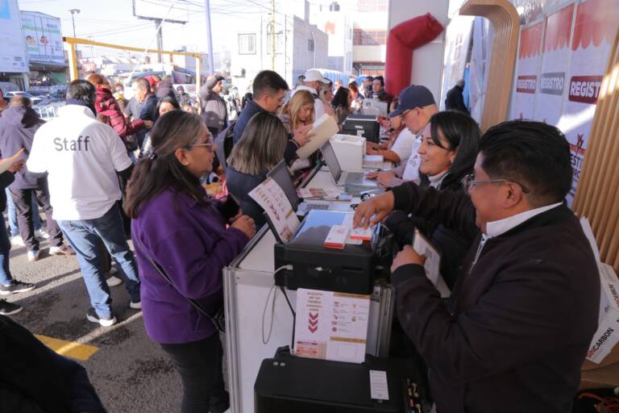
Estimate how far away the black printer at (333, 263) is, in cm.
127.8
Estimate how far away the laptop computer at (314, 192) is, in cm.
177.8
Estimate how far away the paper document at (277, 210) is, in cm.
144.2
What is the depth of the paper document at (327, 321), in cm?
133.5
